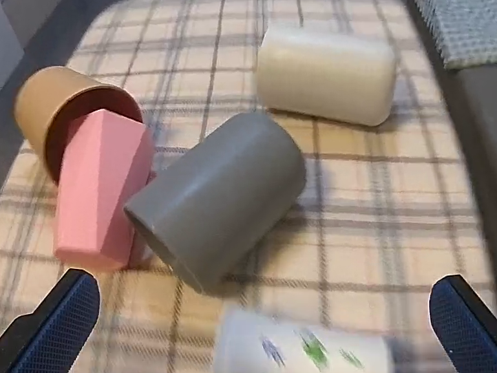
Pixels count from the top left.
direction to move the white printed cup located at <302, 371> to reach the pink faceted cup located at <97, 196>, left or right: left
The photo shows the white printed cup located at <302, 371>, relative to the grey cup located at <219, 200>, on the right.
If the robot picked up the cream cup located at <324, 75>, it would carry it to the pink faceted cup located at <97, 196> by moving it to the left in the frame.
